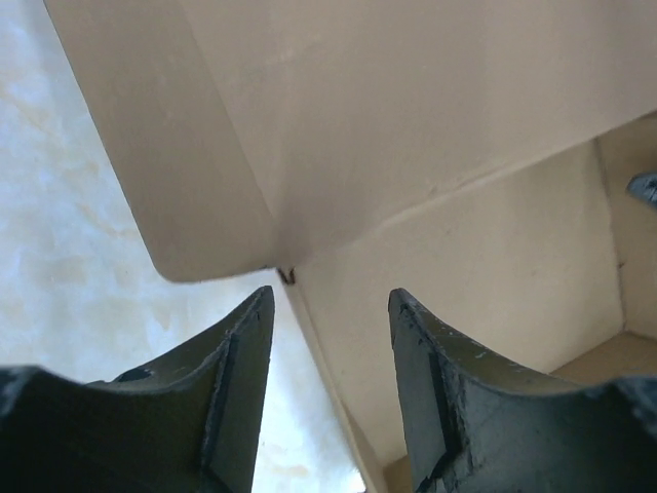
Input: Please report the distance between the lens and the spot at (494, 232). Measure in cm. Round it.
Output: 28
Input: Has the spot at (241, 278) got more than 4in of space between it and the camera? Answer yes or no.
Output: yes
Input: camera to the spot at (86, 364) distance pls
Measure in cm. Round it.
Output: 22
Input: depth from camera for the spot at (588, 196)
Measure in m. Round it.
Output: 0.30
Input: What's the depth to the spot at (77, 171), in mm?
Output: 207
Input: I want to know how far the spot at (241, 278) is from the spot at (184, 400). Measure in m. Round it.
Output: 0.18
